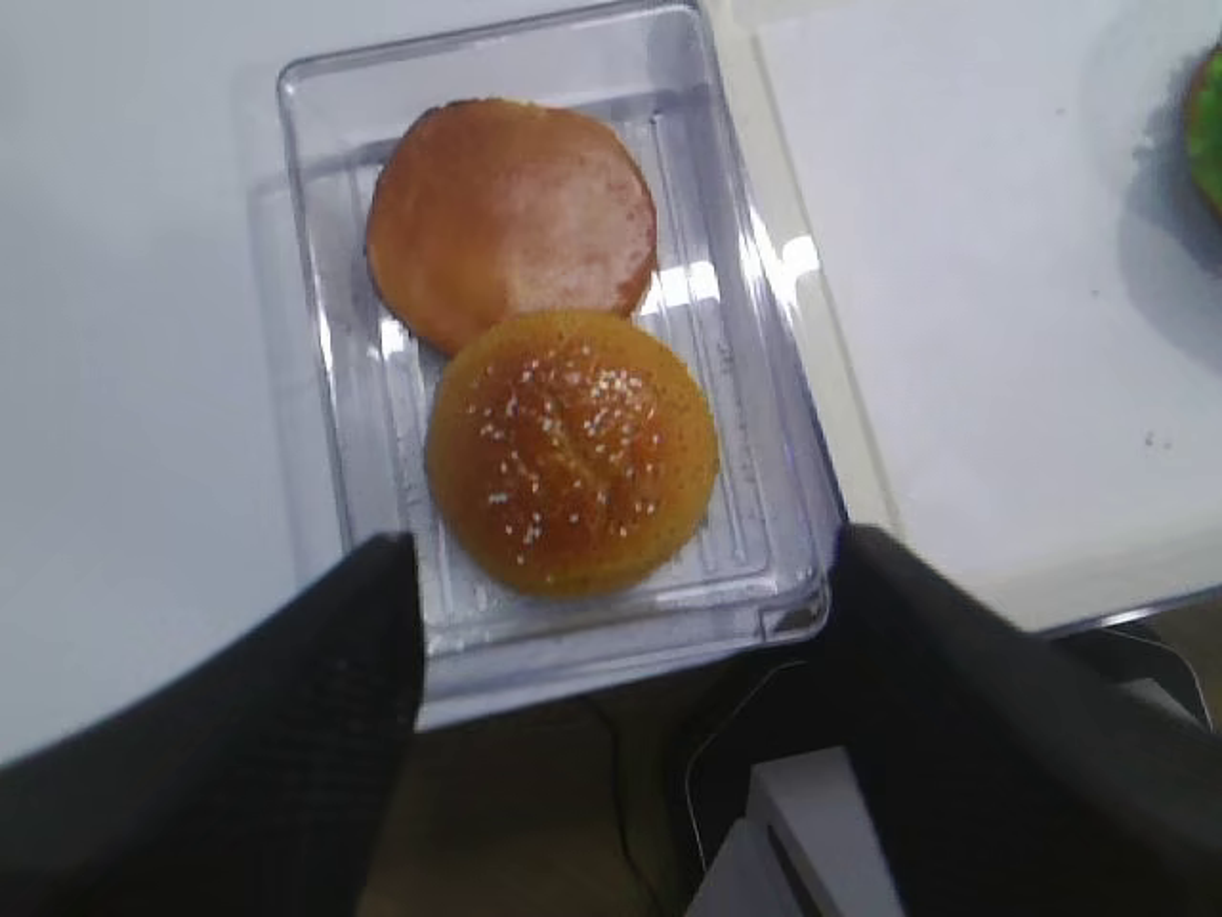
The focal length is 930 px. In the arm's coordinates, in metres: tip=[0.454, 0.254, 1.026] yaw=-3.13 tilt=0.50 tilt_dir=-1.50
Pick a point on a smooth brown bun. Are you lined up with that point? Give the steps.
Smooth brown bun: at (508, 222)
Spot straight below the gripper: (629, 578)
Error right in the picture ~ -0.039 m
Error up in the picture ~ 0.114 m
Picture right, in the arm's axes = (cos(yaw), sin(yaw)) = (cos(-3.13), sin(-3.13)) = (-1.000, -0.012)
Picture up, in the arm's axes = (-sin(yaw), cos(yaw)) = (0.012, -1.000)
Move = error right * picture right + error up * picture up = -0.039 * (-1.000, -0.012) + 0.114 * (0.012, -1.000) = (0.040, -0.114) m
Goal = tip + move = (0.454, 0.254) + (0.040, -0.114) = (0.494, 0.140) m
Distance to move = sqrt(0.040**2 + (-0.114)**2) = 0.121 m
Lined up (within 0.02 m)? 0.121 >= 0.02, so no
